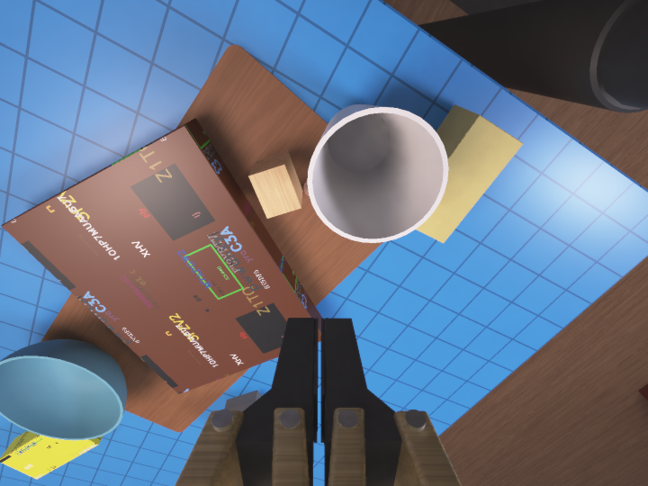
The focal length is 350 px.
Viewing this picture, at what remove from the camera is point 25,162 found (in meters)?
0.307

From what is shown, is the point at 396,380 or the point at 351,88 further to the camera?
the point at 396,380

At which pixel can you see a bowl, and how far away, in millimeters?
(62, 390), 428 millimeters

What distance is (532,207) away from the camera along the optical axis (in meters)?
0.341

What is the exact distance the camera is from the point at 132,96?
0.931 ft

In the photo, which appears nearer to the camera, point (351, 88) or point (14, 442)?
point (351, 88)

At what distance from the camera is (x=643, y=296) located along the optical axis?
143.5 centimetres

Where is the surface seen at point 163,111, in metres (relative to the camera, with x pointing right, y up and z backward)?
(-0.132, 0.109, -0.290)

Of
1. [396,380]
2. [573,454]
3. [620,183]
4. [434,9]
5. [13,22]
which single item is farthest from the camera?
[573,454]

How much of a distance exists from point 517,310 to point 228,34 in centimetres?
40.3

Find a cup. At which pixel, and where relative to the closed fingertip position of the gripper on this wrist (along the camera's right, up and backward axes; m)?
(377, 173), offset (0.047, 0.093, -0.183)

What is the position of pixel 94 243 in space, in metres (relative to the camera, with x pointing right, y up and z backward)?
(-0.204, 0.000, -0.312)

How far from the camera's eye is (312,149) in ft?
1.004

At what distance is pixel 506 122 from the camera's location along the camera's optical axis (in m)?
0.301

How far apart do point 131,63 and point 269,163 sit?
0.129 meters

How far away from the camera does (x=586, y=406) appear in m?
1.776

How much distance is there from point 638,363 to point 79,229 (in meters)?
2.207

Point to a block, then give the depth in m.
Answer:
[276, 184], 0.279 m

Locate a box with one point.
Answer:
(171, 260)

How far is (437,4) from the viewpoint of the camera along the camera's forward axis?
929 mm

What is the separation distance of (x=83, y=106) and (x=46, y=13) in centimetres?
6.4
